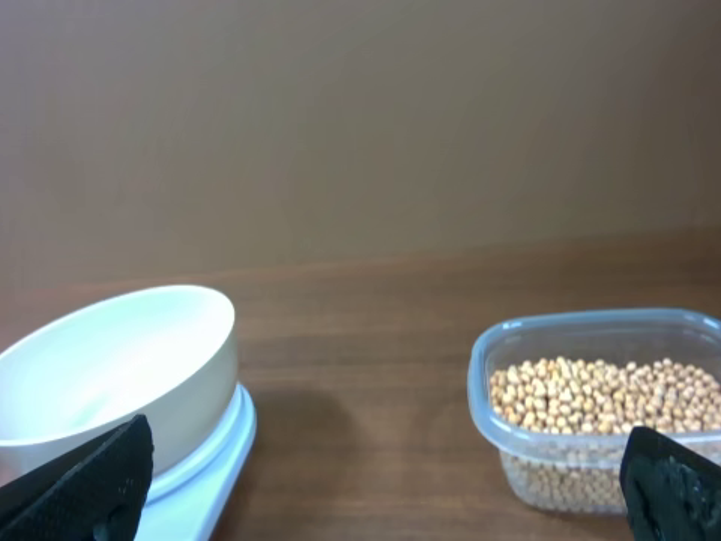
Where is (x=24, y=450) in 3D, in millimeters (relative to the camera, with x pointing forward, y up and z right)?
(254, -91, -169)

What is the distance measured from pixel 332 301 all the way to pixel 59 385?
0.269 meters

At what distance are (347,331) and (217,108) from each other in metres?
0.315

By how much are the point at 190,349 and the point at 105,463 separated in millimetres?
329

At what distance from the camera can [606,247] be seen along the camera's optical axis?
55.9cm

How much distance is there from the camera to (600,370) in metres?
0.304

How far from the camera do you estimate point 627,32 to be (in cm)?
48.2

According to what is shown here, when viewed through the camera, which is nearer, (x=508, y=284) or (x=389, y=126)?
(x=508, y=284)

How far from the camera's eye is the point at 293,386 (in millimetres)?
425

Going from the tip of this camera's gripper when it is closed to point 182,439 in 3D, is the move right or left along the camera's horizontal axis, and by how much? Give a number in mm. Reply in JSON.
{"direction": "left", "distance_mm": 111}

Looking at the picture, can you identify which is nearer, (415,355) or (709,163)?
(415,355)

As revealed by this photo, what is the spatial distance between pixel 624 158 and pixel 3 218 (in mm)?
827

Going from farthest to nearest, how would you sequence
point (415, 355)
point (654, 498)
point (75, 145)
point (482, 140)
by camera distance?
point (75, 145) → point (482, 140) → point (415, 355) → point (654, 498)

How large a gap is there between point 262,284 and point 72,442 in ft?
1.250

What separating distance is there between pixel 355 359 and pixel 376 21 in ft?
1.167

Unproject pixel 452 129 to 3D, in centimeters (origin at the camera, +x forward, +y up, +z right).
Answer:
(55.7, 16.2, 10.8)

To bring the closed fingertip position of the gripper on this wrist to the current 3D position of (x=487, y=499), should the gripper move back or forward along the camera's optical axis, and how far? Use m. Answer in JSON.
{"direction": "forward", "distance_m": 0.195}

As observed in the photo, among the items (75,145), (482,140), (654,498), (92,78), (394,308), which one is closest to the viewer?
(654,498)

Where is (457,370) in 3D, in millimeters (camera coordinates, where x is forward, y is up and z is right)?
(405, -84, 82)

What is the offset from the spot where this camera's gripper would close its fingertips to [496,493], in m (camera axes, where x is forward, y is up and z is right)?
(0.197, -0.101, 0.078)

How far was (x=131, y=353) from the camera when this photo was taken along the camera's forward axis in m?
0.400

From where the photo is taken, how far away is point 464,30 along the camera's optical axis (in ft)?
1.666

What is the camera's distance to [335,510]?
30.4cm

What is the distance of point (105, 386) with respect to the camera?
0.390 meters

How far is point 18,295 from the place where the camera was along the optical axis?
74.6 cm

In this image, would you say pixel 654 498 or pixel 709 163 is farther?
pixel 709 163

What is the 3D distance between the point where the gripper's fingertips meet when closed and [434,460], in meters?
0.252
